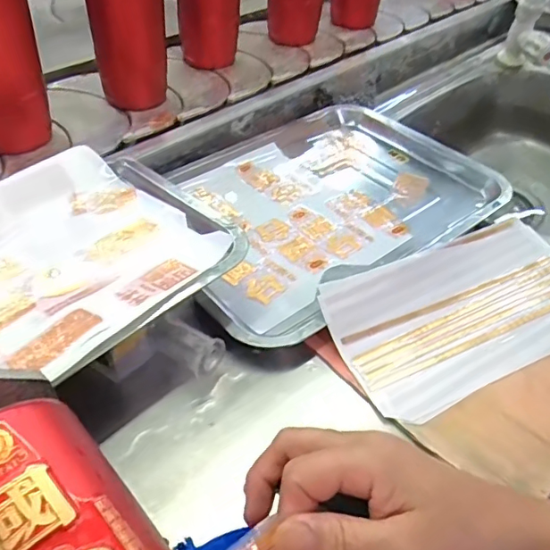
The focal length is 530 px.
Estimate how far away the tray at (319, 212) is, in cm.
54.9
